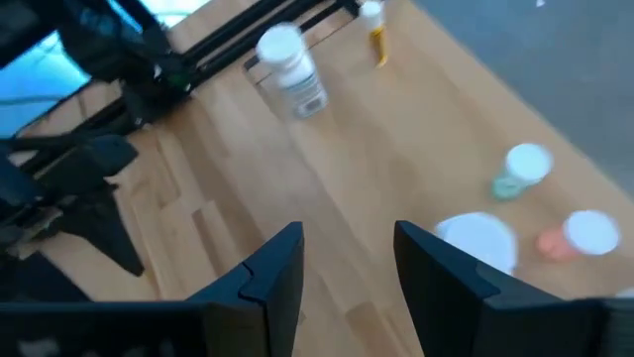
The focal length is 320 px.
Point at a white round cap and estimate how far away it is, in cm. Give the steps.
Location: (590, 228)
Opposite edges: (591, 210), (591, 254)
Size in the image = 254 - 210 = 44 px
Actual size ≈ 2.7 cm
Depth = focal length × actual size / size in the image = 320 × 2.7 / 44 = 19.6 cm
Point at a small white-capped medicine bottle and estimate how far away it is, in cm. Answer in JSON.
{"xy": [282, 50], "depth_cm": 26.9}
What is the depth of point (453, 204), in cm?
27.5
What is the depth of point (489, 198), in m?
0.27
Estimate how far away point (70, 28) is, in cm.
42.1
